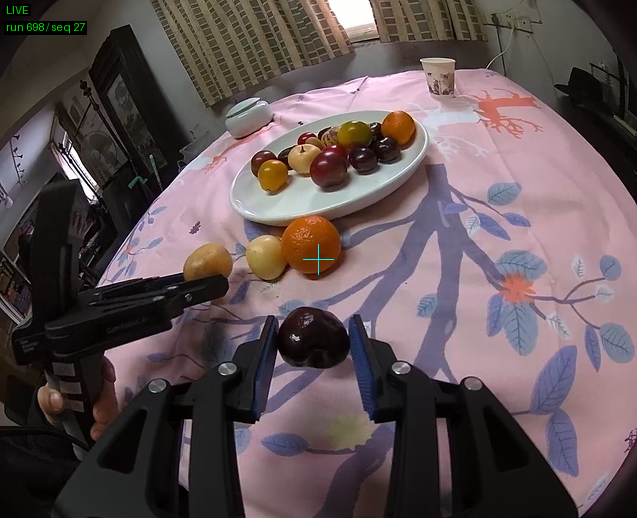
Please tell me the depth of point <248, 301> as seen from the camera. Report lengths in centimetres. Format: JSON {"result_cm": 20.5}
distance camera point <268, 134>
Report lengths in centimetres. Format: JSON {"result_cm": 50.8}
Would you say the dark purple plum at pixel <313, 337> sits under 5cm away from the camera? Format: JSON {"result": false}
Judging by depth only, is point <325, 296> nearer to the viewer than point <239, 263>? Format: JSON {"result": true}
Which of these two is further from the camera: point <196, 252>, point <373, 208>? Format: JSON {"result": "point <373, 208>"}
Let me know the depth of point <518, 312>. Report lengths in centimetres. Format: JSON {"result_cm": 11.2}
